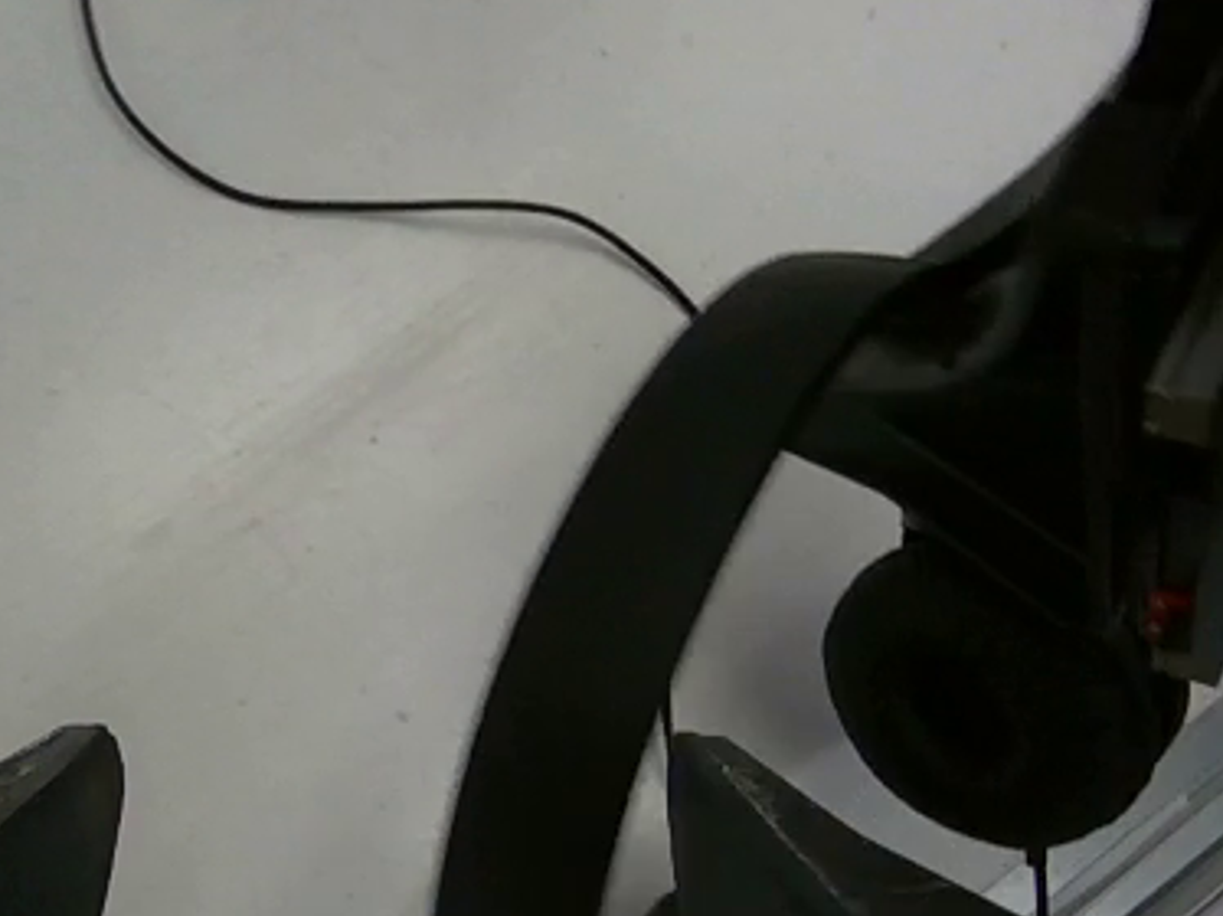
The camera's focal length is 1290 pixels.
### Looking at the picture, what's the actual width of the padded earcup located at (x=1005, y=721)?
6.5 centimetres.

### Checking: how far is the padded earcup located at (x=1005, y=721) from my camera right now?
24.5 centimetres.

